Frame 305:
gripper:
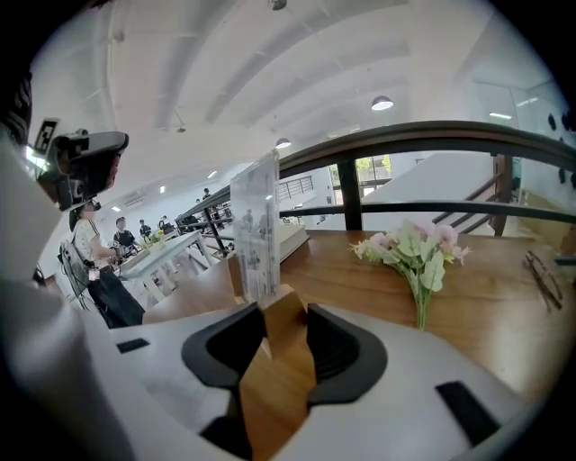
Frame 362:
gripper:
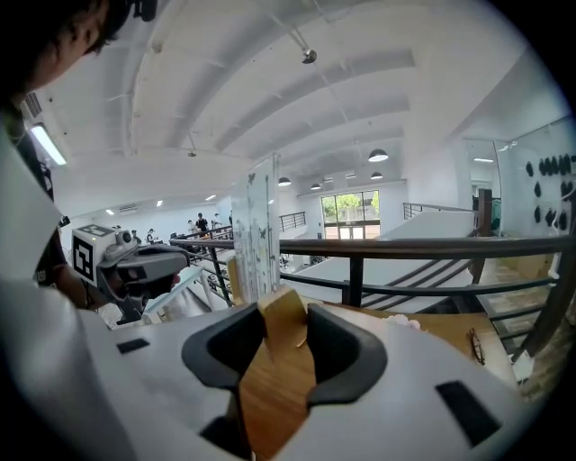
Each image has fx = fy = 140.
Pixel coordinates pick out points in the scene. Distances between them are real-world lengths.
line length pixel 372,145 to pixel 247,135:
4.47 m
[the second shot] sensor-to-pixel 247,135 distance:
3.54 m
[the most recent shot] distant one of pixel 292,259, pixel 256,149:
pixel 292,259
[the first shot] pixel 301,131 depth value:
5.18 m
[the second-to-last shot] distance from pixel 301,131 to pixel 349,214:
6.58 m
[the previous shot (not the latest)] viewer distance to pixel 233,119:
3.55 m
